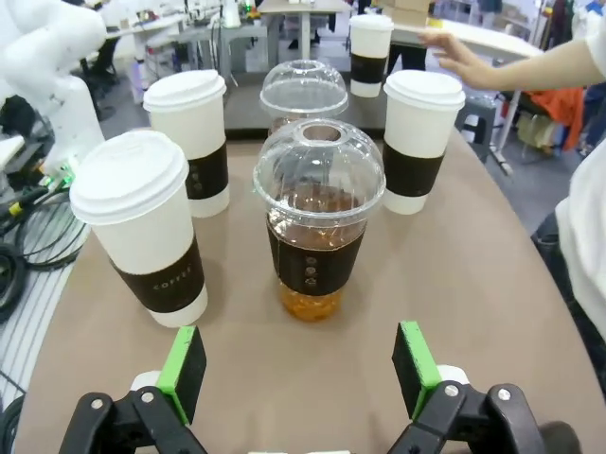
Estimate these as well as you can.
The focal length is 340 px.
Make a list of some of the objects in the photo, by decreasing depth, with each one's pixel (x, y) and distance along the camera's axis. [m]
gray stool: [485, 108], 1.943 m
orange cloth: [564, 106], 1.921 m
cardboard box: [414, 18], 1.395 m
white paper coffee cup: [370, 37], 0.567 m
clear plastic cup: [292, 91], 0.307 m
white paper coffee cup: [423, 107], 0.304 m
white paper coffee cup: [187, 107], 0.299 m
clear plastic cup: [319, 182], 0.202 m
white paper coffee cup: [130, 188], 0.189 m

